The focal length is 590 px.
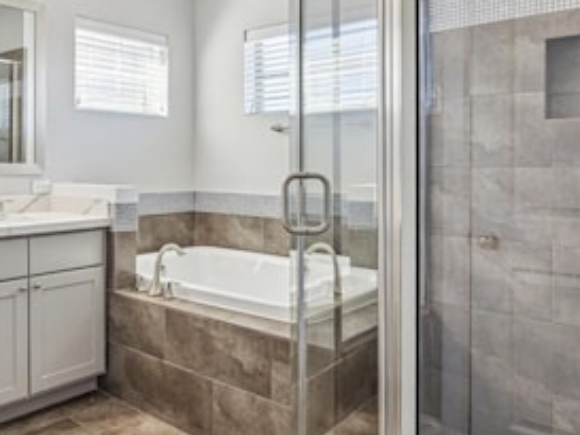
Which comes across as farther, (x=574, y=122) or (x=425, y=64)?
(x=574, y=122)

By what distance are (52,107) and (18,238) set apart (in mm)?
964

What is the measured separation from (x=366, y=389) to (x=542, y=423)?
3.59ft

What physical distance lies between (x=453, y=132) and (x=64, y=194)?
76.1 inches

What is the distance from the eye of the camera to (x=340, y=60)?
164cm

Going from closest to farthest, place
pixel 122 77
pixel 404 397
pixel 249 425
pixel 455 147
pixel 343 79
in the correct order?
pixel 404 397 → pixel 343 79 → pixel 455 147 → pixel 249 425 → pixel 122 77

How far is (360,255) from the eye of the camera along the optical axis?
4.74 ft

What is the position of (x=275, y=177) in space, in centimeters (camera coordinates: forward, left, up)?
(354, 12, 25)

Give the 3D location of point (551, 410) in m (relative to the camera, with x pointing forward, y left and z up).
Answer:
(2.18, -0.82, -0.62)

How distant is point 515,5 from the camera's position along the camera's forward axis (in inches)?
86.6

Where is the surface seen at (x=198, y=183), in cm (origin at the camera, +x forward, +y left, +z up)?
(388, 63, 23)

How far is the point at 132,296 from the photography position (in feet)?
8.94

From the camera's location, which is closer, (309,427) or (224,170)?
(309,427)

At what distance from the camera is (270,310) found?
2.43 m

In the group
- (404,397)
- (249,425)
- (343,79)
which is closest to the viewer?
(404,397)

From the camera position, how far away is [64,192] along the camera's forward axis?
9.55 ft

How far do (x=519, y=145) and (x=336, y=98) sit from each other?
837mm

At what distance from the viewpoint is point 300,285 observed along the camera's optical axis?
1.96 metres

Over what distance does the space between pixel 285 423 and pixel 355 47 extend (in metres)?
1.42

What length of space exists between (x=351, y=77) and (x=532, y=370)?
50.2 inches

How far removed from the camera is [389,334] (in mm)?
1178

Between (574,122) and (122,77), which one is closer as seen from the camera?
(574,122)

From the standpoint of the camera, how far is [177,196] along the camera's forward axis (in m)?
3.75
